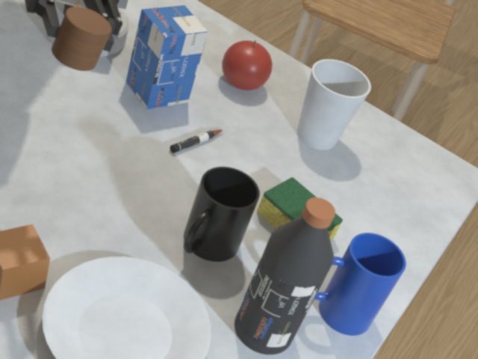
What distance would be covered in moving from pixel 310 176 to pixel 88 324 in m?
0.417

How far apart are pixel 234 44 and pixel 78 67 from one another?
0.515m

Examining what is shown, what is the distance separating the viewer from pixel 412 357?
6.998 ft

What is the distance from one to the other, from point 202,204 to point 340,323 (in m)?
0.211

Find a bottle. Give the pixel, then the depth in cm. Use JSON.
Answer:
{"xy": [287, 280], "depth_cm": 82.0}

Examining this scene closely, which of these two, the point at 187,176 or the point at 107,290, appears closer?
the point at 107,290

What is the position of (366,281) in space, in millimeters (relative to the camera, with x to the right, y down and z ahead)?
(139, 112, 891)

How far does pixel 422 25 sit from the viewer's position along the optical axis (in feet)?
8.208

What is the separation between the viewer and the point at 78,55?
73.3 centimetres

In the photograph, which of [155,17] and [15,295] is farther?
[155,17]

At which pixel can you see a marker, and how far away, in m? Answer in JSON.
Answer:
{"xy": [194, 140], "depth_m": 1.118}

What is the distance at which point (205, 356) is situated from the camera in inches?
33.43

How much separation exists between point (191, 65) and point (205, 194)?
0.281m

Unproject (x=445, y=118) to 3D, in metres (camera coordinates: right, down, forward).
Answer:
(0.767, -0.226, 3.024)

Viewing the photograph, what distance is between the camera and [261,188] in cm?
109.9

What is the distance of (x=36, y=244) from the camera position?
2.821 ft

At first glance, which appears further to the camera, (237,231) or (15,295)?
(237,231)

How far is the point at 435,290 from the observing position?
2340mm

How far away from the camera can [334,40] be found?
3.221 m
